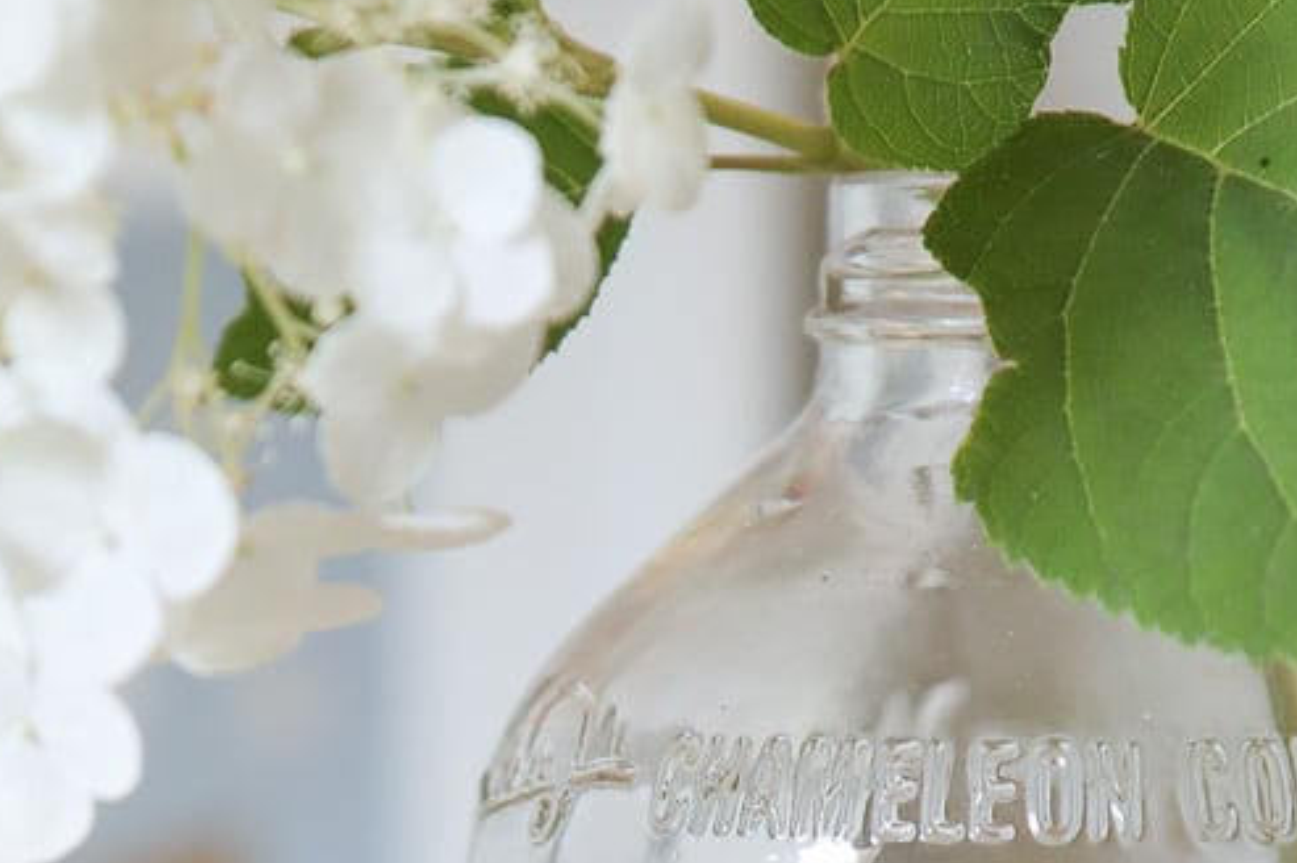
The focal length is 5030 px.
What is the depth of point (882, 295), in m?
0.458
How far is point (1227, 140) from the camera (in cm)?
40.9
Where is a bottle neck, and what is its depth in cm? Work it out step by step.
Position in the image: (893, 306)
Opposite edges: (869, 174), (911, 411)
Apparent span = sqrt((911 - 869)**2 + (411 - 174)**2) = 241 px
Actual span ~ 2.2 cm
Depth = focal length * actual span / apparent span = 5030 * 2.2 / 241 = 45.9 cm
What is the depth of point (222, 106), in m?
0.370
